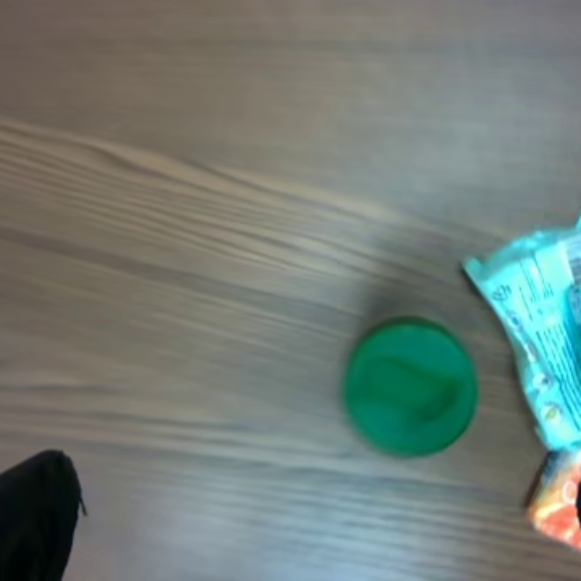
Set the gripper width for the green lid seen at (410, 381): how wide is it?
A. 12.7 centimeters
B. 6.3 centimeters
B
